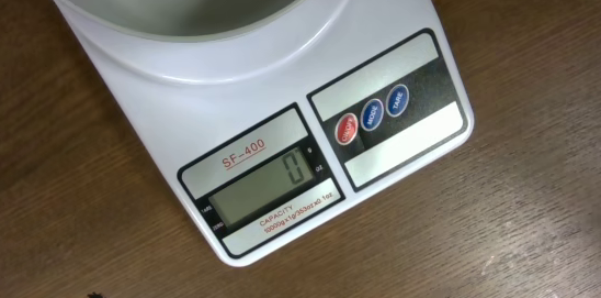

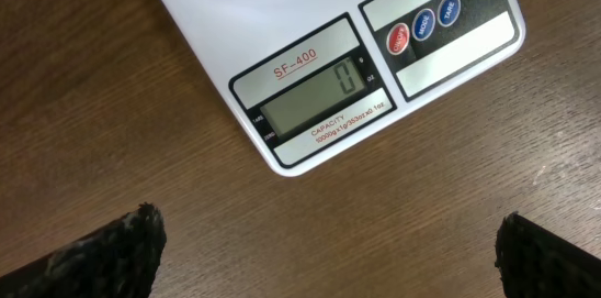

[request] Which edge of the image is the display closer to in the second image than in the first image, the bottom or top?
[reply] top
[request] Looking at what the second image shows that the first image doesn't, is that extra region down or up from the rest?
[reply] down
